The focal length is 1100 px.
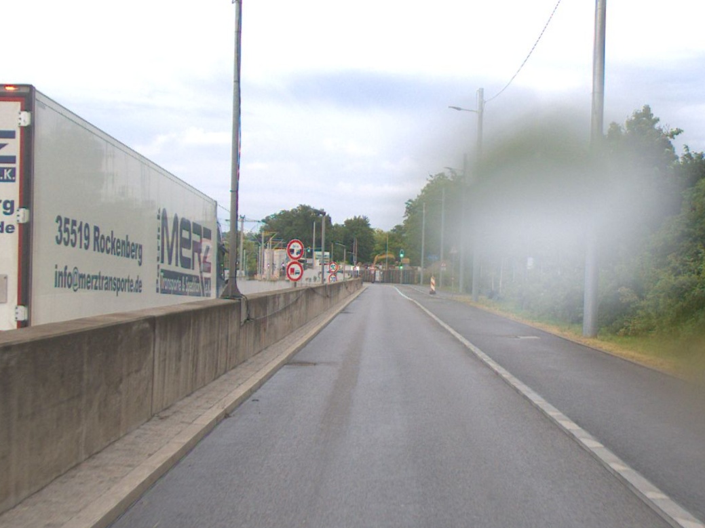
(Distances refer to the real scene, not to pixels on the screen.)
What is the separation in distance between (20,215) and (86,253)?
2632 millimetres

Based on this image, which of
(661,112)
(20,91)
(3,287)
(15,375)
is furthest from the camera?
(661,112)

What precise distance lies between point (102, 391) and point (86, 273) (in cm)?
655

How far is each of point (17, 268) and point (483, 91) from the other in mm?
48378

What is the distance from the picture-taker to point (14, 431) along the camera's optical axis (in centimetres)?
649

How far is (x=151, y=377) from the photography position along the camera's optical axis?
10.3 meters

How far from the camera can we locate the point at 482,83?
2298 inches

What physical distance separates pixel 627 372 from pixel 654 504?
8913mm

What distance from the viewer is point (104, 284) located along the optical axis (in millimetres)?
15714

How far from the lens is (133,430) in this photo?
30.7 feet

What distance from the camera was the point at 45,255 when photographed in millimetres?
13115

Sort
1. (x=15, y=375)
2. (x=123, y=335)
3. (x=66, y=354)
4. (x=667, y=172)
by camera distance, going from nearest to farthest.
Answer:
(x=15, y=375) < (x=66, y=354) < (x=123, y=335) < (x=667, y=172)

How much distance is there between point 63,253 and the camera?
45.0 ft

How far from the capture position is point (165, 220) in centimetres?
1986

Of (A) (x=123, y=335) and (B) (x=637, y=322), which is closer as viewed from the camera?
(A) (x=123, y=335)

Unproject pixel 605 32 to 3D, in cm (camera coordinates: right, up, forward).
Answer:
(608, 529, 2600)

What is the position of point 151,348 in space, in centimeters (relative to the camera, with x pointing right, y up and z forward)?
(-185, -74, 1025)

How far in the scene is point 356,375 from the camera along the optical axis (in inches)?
627

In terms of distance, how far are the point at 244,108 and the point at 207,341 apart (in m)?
4.78

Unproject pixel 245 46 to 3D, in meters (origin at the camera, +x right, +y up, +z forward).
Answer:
(-1.65, 3.21, 17.15)

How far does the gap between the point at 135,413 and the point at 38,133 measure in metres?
4.47

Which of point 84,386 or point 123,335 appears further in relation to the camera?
point 123,335

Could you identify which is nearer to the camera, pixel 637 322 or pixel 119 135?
pixel 119 135
